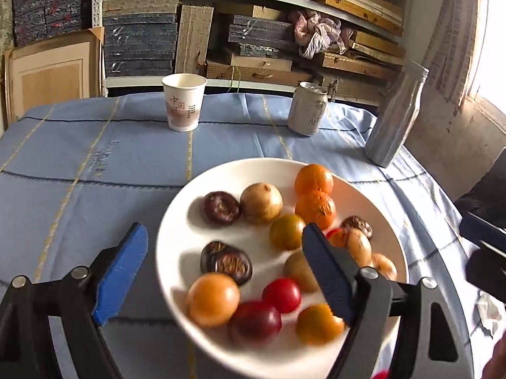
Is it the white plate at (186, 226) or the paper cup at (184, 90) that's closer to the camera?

the white plate

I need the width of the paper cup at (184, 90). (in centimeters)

5.9 cm

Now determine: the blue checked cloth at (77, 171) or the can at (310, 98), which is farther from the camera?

the can

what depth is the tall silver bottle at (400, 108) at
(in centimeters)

31.7 cm

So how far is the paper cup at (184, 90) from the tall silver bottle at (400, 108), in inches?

14.7 in

